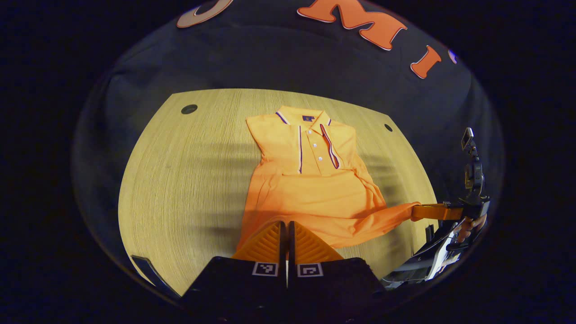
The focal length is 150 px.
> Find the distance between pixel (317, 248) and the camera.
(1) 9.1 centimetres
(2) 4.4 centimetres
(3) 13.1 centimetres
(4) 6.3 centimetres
1
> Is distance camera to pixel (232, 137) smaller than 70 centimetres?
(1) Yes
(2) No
1
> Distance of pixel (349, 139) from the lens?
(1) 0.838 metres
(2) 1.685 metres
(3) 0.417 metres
3
